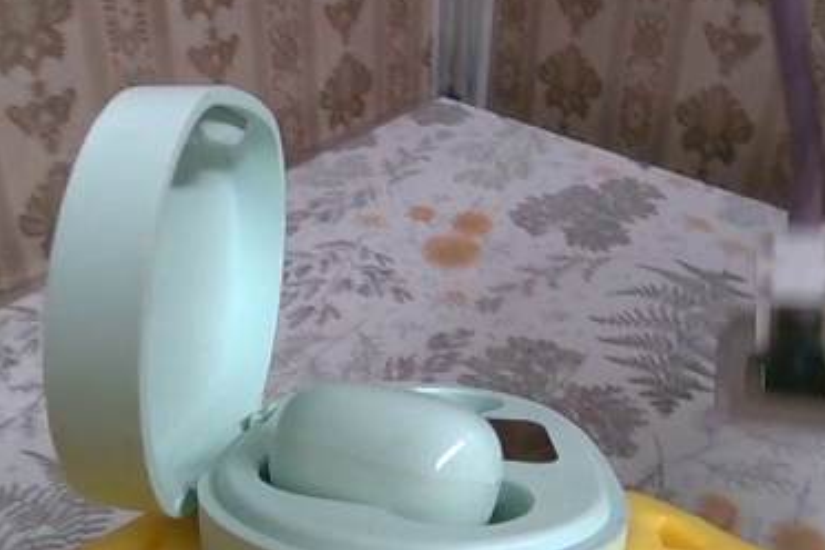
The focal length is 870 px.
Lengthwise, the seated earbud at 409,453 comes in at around 20 mm.
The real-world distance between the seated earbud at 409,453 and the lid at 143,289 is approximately 25 mm.
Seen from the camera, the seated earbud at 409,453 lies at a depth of 71 mm.
